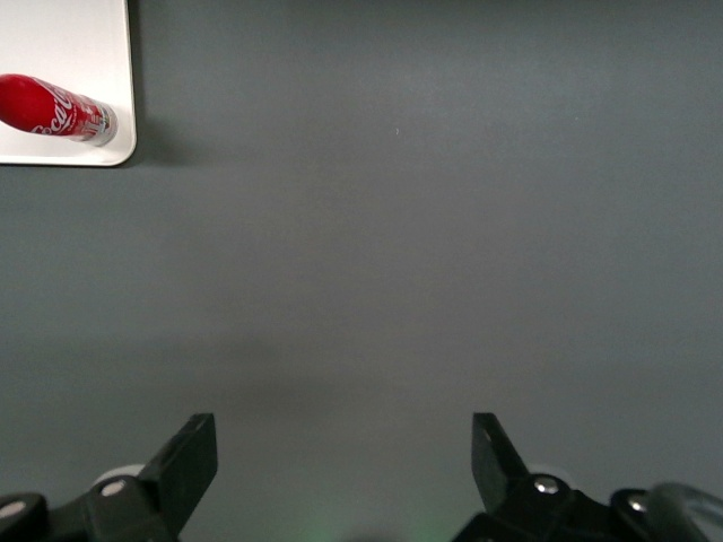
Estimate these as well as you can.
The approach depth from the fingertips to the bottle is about 0.241 m.
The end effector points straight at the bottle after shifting 0.278 m to the left and 0.167 m up.
